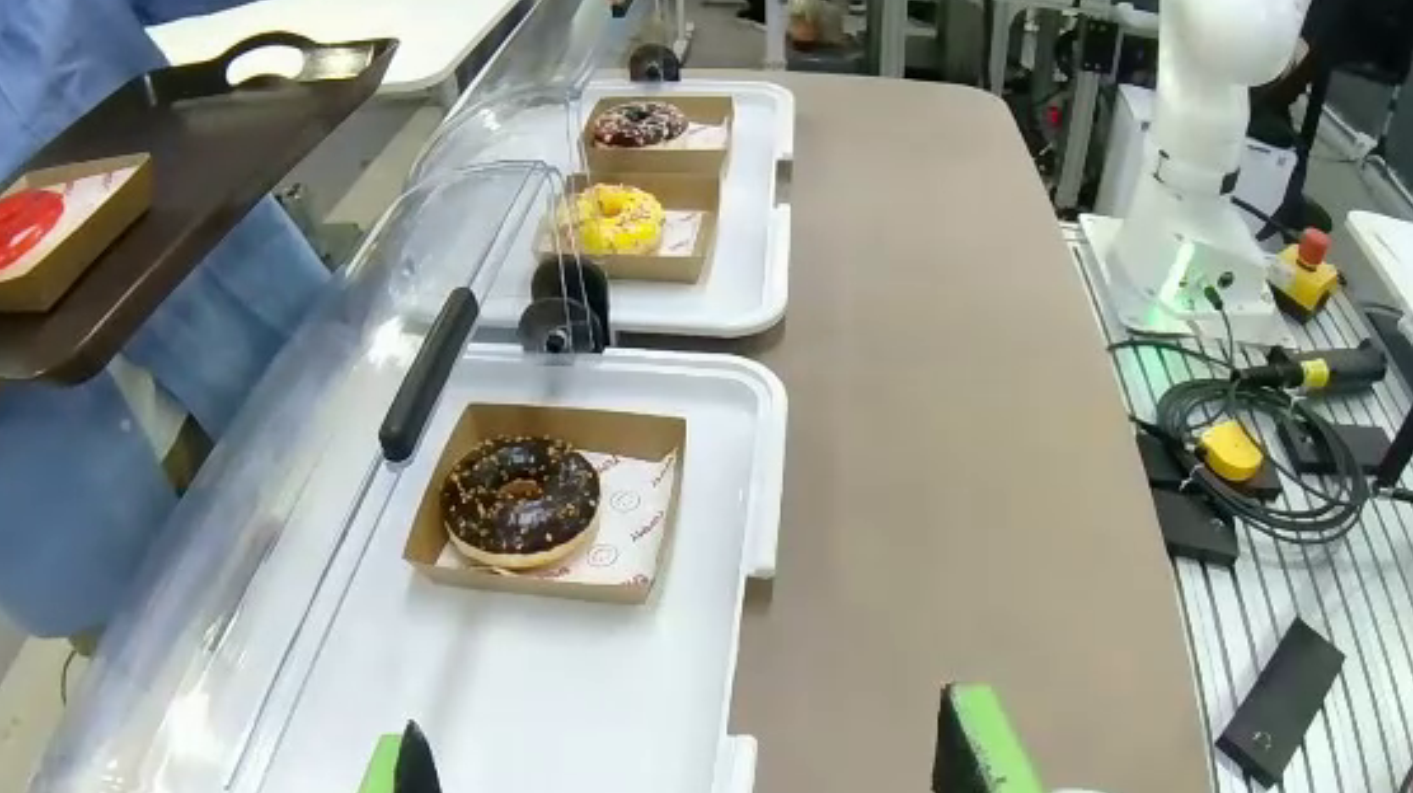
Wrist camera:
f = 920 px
What's the grasp width for the chocolate donut @ x=522, y=491 in inches? Tell me briefly.
Width-wise, the chocolate donut @ x=522, y=491 comes in at 3.7 inches.
Camera-to-chocolate donut @ x=522, y=491 range in inches? Use a full sentence.
The range from the camera to the chocolate donut @ x=522, y=491 is 21.4 inches.
From the camera, how far is the brown cardboard tray @ x=641, y=435 in inches? Tell me briefly.
The depth of the brown cardboard tray @ x=641, y=435 is 22.9 inches.
